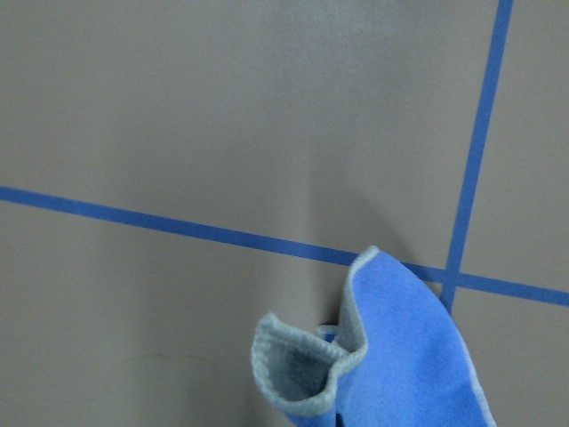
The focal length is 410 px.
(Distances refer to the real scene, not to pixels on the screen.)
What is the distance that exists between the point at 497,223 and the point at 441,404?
131 millimetres

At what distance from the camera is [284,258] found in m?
0.292

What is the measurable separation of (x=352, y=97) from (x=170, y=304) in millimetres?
195

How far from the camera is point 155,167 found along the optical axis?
0.291 m

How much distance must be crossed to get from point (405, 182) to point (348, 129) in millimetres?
55

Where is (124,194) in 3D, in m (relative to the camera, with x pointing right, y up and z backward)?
(-0.114, 0.013, -0.292)

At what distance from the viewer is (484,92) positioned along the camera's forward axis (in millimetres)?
286

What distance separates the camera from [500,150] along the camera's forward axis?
11.31 inches

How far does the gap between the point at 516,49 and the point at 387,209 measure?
5.62 inches

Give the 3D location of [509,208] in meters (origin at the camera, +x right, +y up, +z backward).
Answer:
(0.157, 0.003, -0.288)

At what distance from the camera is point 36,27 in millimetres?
289

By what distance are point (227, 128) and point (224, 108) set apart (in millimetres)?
14

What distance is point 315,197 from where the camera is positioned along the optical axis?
290mm

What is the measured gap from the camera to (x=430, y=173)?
288mm

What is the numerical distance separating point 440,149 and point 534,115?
70 mm

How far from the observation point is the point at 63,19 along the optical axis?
288 mm

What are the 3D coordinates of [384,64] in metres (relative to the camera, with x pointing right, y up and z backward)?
(0.069, 0.103, -0.286)

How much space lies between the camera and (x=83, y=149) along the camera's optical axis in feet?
0.955
